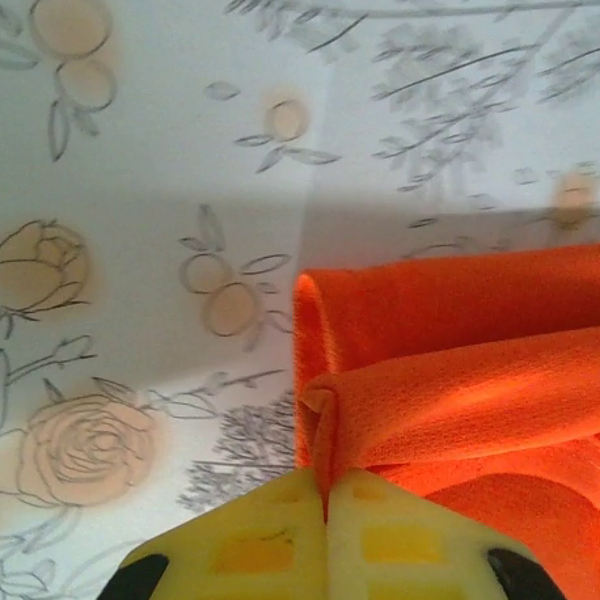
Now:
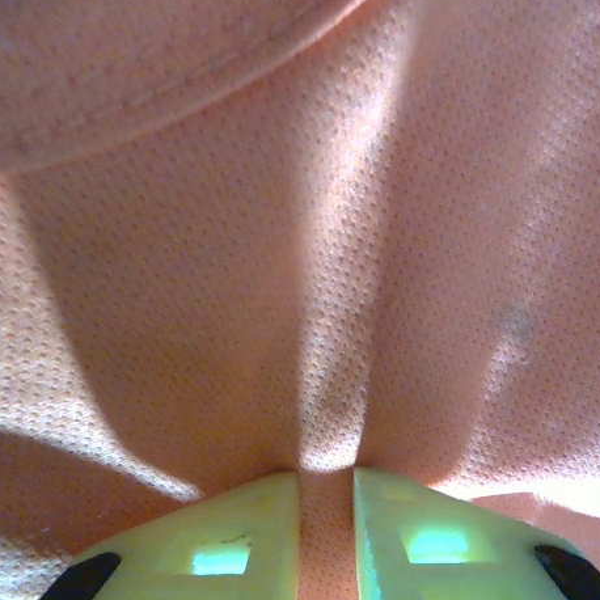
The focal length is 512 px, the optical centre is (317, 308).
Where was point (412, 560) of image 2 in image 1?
on the gripper
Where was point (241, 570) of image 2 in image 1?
on the gripper
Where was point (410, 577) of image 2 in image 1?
on the gripper
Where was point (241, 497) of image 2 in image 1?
on the gripper
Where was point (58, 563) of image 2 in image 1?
on the gripper
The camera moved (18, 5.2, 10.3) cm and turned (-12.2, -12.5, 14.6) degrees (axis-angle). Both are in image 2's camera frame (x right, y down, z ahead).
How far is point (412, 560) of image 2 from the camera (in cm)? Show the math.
Same point in image 1: it moves with the camera, so can't triangulate
Depth by eye ≈ 6.2 cm
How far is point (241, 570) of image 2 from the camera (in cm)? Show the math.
Same point in image 1: it moves with the camera, so can't triangulate
Depth by eye ≈ 6.3 cm
